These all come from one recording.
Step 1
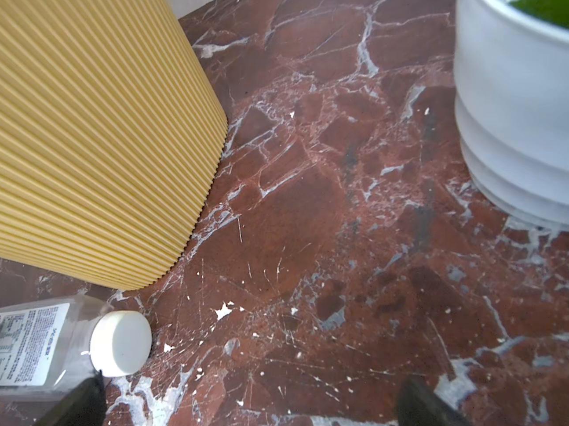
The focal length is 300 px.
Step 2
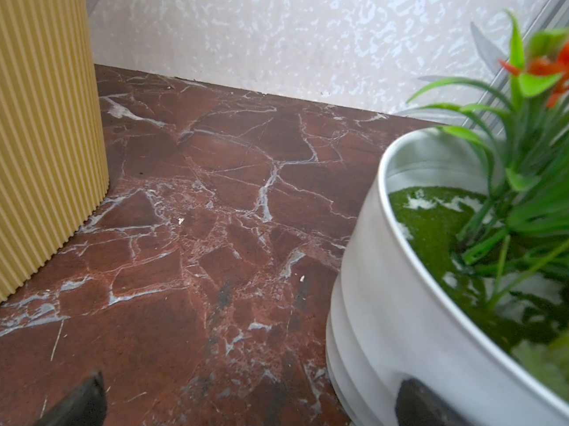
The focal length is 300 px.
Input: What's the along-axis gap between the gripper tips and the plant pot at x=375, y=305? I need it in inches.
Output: 0.7 inches
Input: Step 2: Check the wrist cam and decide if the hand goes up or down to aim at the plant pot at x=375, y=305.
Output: Up
